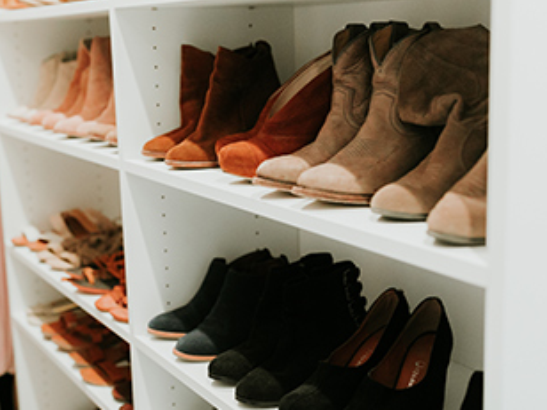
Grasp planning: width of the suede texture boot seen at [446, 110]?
0.10 meters
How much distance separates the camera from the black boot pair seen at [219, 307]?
1.58 meters
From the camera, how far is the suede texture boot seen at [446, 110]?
1.18 meters
